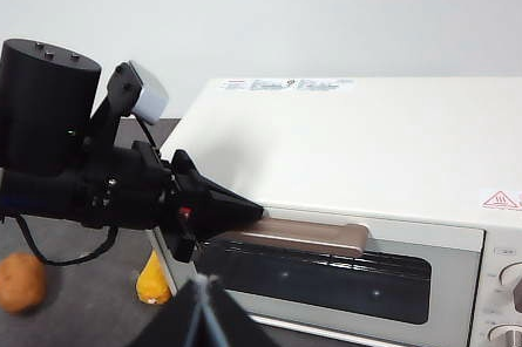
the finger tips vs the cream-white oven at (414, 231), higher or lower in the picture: lower
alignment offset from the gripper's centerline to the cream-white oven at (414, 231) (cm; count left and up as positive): -15.8, -10.2
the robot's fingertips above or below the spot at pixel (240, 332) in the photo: above
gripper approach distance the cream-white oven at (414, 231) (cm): 24.5
